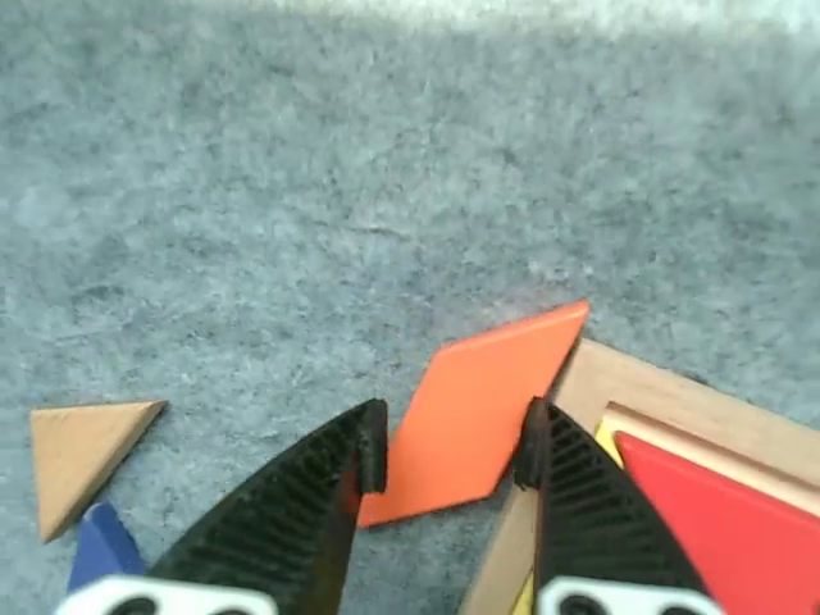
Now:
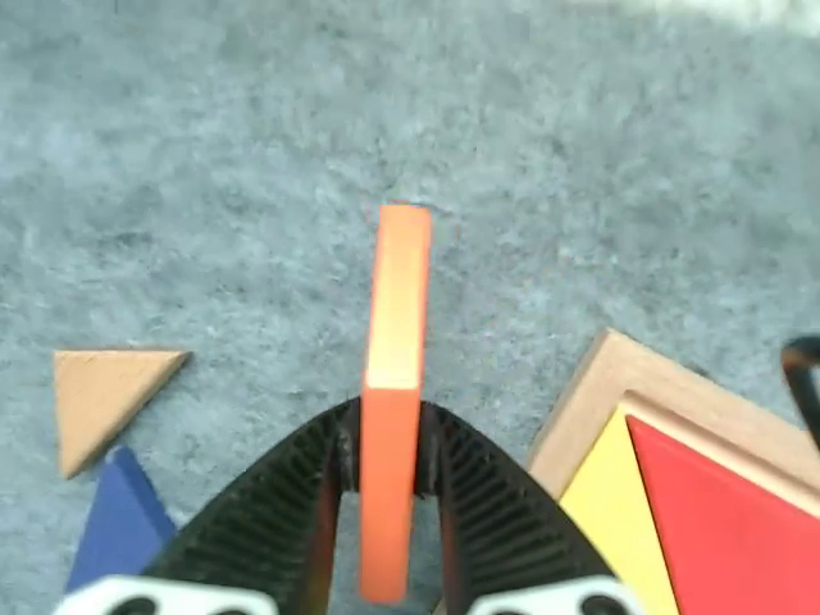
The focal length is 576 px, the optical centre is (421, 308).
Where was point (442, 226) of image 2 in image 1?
[402, 250]
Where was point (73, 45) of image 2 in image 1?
[44, 112]
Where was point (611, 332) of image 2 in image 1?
[586, 342]
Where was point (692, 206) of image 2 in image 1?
[663, 204]
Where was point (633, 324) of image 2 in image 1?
[618, 336]
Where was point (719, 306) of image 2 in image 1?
[710, 309]
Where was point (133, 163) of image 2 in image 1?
[103, 217]
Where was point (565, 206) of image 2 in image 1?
[525, 218]
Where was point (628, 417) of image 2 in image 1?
[617, 433]
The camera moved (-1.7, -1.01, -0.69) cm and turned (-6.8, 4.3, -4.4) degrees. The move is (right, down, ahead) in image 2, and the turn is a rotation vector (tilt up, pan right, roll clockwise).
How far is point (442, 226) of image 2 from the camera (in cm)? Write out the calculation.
Same point in image 1: (402, 250)
Lens distortion: small
Without the rotation = (402, 250) rotated by (6.8, -4.3, 4.4) degrees = (365, 176)
Disparity in x = 365 - 442 = -77 px
Pixels from centre = 365 - 421 = -56 px
Depth = (focal length * move right - pixels from centre * move ahead) / disparity = (576 * (-1.7) - (-56) * (-0.69)) / (-77) = (-979.2 - 38.64) / (-77) = -1017.84 / (-77) = 13.2 cm
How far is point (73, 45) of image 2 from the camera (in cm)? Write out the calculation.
Same point in image 1: (44, 112)
Lens distortion: small
Without the rotation = (44, 112) rotated by (6.8, -4.3, 4.4) degrees = (-23, -16)
Disparity in x = -23 - 73 = -96 px
Pixels from centre = -23 - 421 = -444 px
Depth = (focal length * move right - pixels from centre * move ahead) / disparity = (576 * (-1.7) - (-444) * (-0.69)) / (-96) = (-979.2 - 306.36) / (-96) = -1285.56 / (-96) = 13.4 cm
